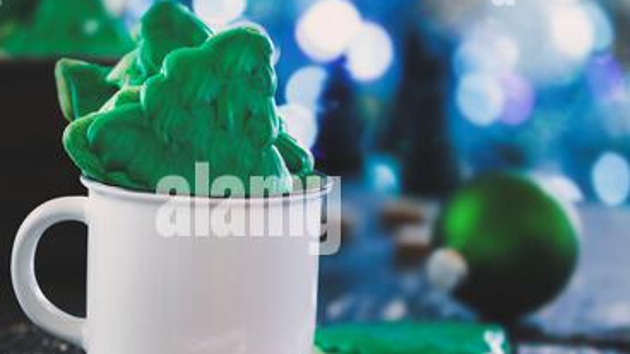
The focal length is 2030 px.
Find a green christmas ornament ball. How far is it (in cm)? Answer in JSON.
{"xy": [504, 245], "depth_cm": 94.3}
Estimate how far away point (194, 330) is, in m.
0.719
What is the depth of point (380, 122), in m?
1.194
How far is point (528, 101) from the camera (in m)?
1.213
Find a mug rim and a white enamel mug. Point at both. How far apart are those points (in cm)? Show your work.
Mug rim: pixel (206, 199), depth: about 70.7 cm
White enamel mug: pixel (185, 303), depth: about 71.9 cm
Difference in the image plane: about 3.8 cm
Depth difference = 71.9 - 70.7 = 1.2 cm
Distance = sqrt(difference in the image plane^2 + depth difference^2) = sqrt(3.8^2 + 1.2^2) = 4.0 cm
